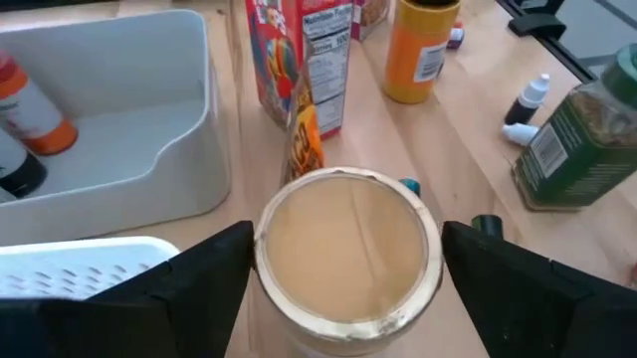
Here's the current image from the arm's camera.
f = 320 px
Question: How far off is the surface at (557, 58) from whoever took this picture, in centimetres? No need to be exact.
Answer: 34

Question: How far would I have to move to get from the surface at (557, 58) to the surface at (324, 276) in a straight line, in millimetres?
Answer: 384

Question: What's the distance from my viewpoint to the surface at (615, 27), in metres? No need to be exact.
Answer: 1.90

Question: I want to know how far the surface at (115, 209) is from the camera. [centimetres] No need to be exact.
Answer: 20

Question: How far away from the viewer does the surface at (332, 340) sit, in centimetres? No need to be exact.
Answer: 8

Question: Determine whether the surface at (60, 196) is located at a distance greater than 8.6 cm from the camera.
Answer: yes

